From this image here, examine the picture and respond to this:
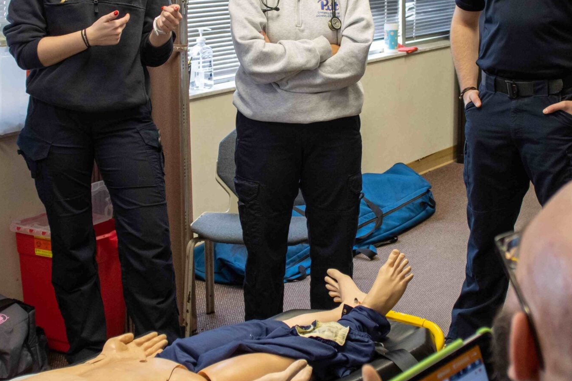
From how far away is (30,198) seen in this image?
3473 millimetres

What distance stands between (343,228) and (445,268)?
1.26 m

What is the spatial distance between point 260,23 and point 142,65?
431 millimetres

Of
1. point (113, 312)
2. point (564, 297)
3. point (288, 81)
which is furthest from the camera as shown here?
point (113, 312)

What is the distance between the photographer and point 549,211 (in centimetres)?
80

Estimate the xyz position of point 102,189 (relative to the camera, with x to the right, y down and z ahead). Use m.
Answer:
(-0.70, -0.01, 3.52)

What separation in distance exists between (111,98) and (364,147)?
250 centimetres

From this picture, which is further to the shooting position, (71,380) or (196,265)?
(196,265)

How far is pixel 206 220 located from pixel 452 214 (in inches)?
76.2

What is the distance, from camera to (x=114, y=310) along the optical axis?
11.1ft

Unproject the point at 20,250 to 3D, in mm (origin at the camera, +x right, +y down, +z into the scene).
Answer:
(-969, 221, 3365)

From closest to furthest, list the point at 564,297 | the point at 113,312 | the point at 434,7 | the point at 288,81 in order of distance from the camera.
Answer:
the point at 564,297 → the point at 288,81 → the point at 113,312 → the point at 434,7

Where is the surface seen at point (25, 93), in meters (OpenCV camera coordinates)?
(-0.97, -0.36, 3.42)

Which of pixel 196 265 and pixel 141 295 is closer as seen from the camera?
pixel 141 295

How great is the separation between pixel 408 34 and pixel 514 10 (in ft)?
10.1

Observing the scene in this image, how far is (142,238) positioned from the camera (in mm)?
2981

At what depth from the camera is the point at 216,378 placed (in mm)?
2196

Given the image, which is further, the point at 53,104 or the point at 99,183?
the point at 99,183

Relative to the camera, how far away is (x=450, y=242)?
446 cm

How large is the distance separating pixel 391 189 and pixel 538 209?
792 millimetres

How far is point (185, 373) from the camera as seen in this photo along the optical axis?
221 cm

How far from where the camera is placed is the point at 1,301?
10.7 feet

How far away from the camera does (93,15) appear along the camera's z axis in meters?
2.87
